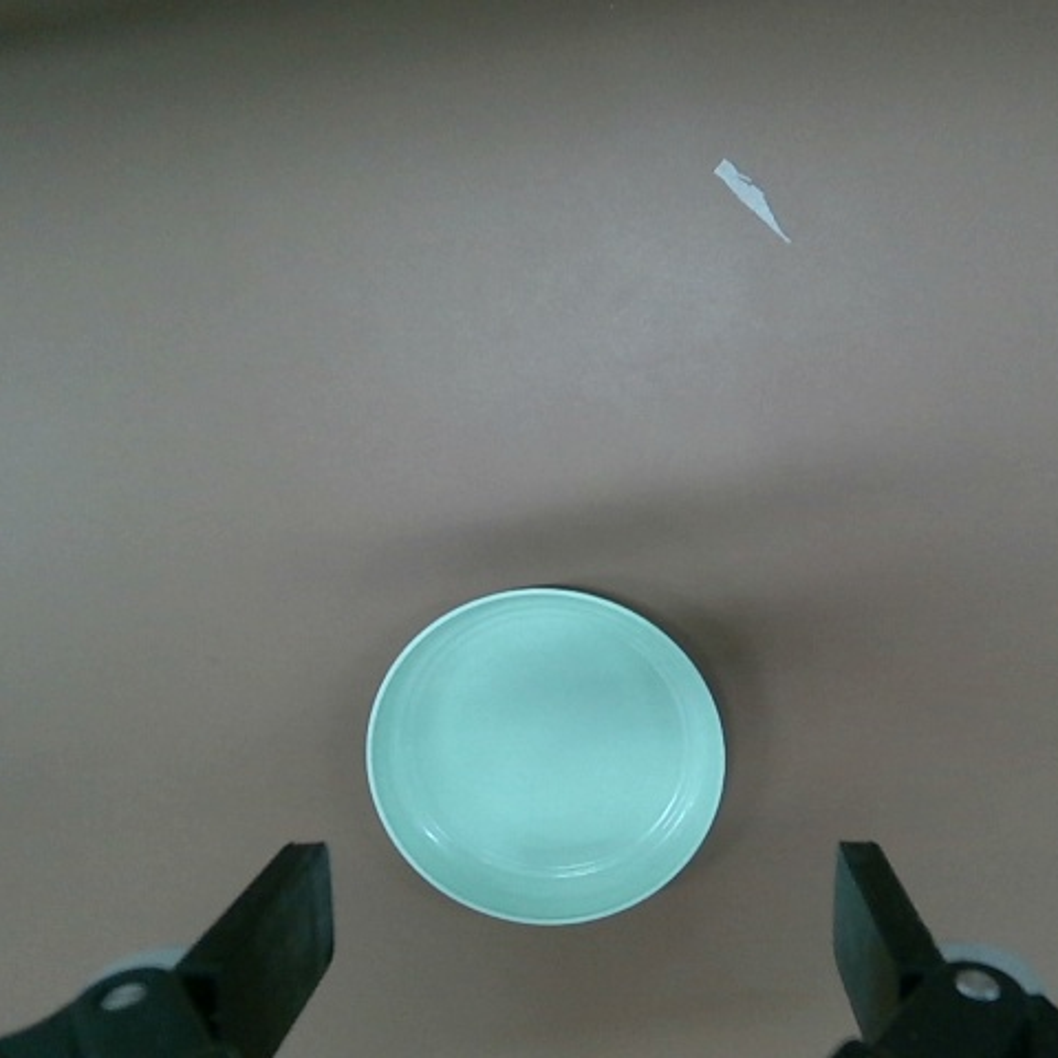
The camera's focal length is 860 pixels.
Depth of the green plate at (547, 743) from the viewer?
about 0.490 m
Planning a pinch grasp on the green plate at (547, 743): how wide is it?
about 0.197 m
